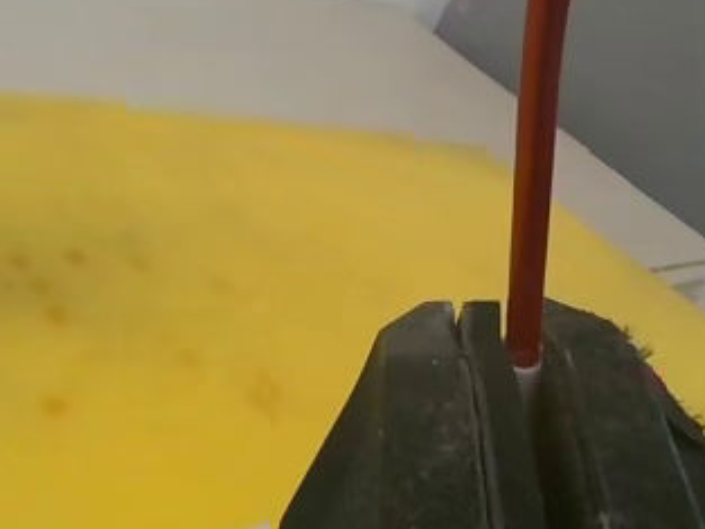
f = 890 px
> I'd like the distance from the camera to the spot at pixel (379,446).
6.5cm.
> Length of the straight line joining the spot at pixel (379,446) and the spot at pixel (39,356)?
17.4cm.
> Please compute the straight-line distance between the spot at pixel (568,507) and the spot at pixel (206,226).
26.1cm.
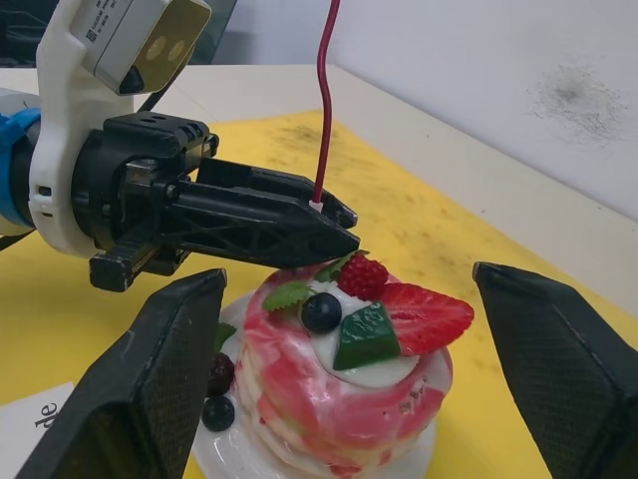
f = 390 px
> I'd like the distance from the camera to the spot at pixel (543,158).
57.4cm.
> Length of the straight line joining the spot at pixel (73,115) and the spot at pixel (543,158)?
61.5cm.
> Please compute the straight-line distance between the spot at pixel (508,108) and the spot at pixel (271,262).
58.7cm.
